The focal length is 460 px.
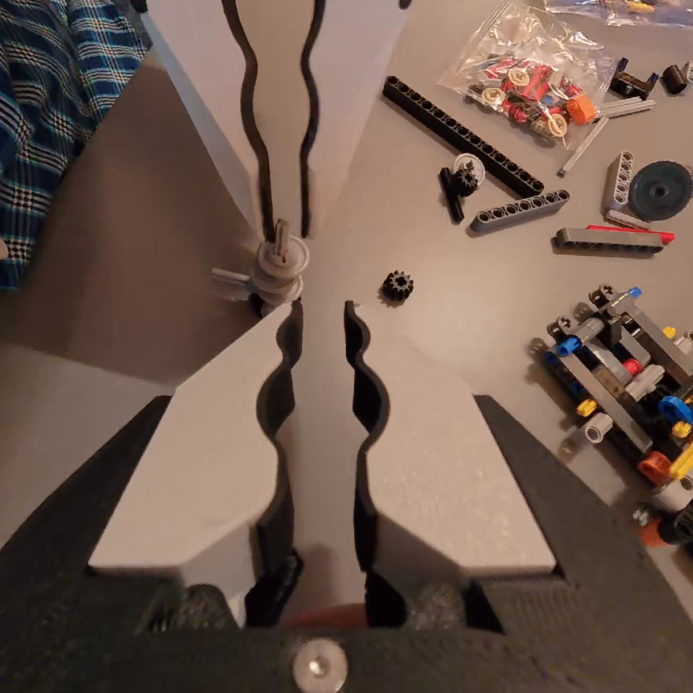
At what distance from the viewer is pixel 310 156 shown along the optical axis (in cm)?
12.8

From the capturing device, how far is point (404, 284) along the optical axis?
20.6 cm

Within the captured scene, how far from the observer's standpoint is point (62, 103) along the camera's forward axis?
0.192 meters

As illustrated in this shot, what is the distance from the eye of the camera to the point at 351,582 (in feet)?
0.531

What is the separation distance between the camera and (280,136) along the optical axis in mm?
233

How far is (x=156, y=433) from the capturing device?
0.082 m

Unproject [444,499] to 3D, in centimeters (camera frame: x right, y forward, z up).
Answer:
(1.5, 7.4, -2.4)

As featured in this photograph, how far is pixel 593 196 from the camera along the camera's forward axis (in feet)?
0.832

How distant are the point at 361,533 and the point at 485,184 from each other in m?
0.215

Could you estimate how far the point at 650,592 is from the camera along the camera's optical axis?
0.062 metres

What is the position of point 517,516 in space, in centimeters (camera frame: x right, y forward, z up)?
(2.6, 7.1, -2.6)

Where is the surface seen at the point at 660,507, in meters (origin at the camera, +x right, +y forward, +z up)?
(0.114, 0.173, -0.059)

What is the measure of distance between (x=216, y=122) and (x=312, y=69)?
28 mm

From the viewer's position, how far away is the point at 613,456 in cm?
19.8

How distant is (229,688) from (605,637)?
0.147 ft

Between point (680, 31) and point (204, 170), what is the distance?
340 millimetres
